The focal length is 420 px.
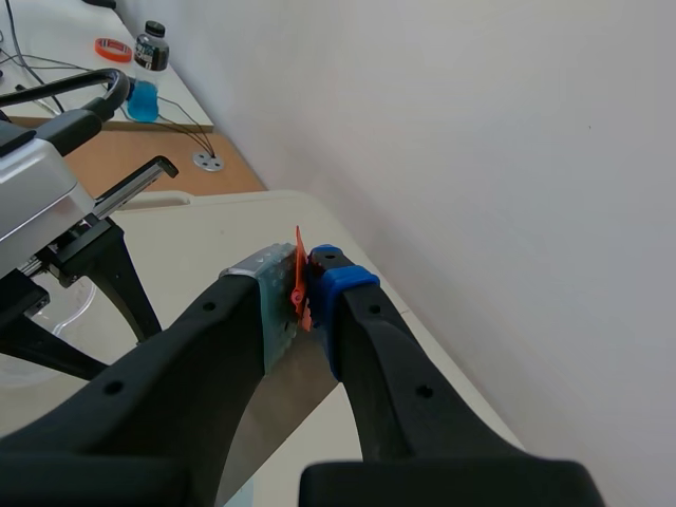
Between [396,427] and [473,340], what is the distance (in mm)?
670

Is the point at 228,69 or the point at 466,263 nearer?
the point at 466,263

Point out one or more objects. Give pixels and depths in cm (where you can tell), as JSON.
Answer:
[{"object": "handle", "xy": [299, 262]}, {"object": "bottle", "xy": [144, 86], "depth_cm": 94.1}]

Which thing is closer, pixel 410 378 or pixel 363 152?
pixel 410 378

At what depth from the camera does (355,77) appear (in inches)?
30.17

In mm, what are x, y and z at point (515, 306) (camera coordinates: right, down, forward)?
(260, 84, 626)

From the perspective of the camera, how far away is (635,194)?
499 mm

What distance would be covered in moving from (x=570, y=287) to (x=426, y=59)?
411 mm

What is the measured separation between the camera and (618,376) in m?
0.542

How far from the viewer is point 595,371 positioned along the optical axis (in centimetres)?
56.0

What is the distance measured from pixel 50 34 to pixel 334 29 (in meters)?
0.814

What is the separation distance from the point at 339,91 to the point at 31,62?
29.32 inches

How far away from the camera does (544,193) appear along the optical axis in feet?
1.873

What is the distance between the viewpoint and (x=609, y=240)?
52.6cm

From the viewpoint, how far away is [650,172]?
484 millimetres

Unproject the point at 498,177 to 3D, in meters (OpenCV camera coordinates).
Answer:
(0.227, -0.109, 0.612)

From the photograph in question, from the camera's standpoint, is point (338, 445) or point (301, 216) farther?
point (301, 216)

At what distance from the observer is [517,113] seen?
575 mm
